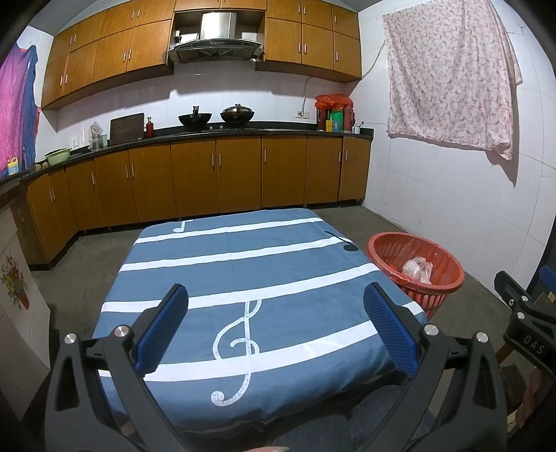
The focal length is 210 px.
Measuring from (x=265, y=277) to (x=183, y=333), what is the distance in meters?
0.181

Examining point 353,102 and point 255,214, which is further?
point 353,102

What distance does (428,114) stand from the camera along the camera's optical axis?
1.184m

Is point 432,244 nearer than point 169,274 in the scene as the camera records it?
No

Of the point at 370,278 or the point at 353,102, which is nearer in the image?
the point at 370,278

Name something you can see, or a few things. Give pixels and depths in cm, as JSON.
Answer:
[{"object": "table", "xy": [243, 257], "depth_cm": 44.8}]

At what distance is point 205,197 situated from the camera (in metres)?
1.735

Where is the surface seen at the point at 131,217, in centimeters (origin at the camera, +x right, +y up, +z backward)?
(-129.5, 9.0, -157.3)

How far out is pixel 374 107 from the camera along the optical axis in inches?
70.67

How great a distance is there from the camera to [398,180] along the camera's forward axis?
1.710 metres

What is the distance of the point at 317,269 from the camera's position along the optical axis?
0.411 meters

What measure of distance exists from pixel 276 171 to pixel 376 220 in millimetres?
1058

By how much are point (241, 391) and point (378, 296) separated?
0.659ft

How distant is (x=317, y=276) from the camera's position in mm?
391

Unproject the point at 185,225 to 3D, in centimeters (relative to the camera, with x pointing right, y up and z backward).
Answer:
(-27.2, 0.6, -59.1)

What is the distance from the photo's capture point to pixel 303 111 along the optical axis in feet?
7.132

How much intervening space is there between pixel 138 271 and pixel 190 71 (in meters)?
2.212

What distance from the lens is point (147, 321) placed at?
7.1 cm
